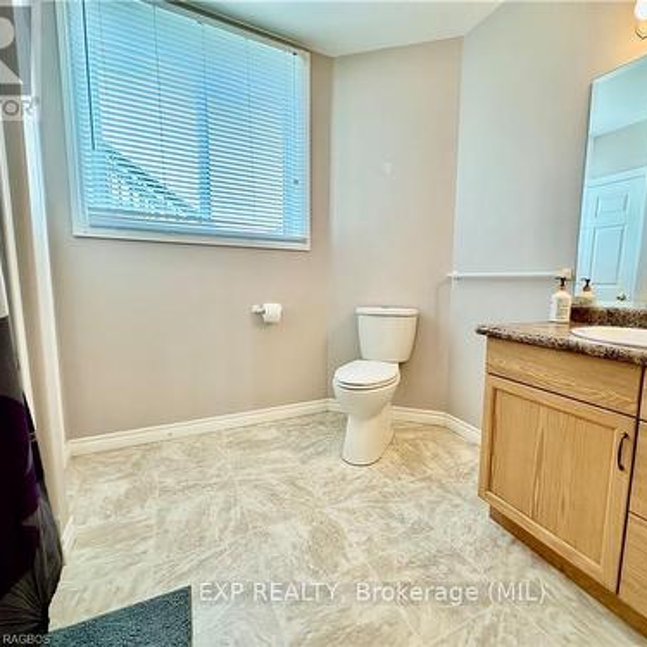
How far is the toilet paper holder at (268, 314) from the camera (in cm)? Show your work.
Endpoints: (251, 311), (282, 311)
Actual span: about 18.4 cm
Apparent span = 282 - 251 = 31 px
Focal length: about 370 px
Depth = focal length * actual span / apparent span = 370 * 18.4 / 31 = 219.6 cm
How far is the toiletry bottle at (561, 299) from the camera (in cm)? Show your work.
Endpoints: (563, 276), (559, 323)
Actual span: about 19.2 cm
Apparent span = sqrt((563 - 559)^2 + (323 - 276)^2) = 47 px
Depth = focal length * actual span / apparent span = 370 * 19.2 / 47 = 151.1 cm
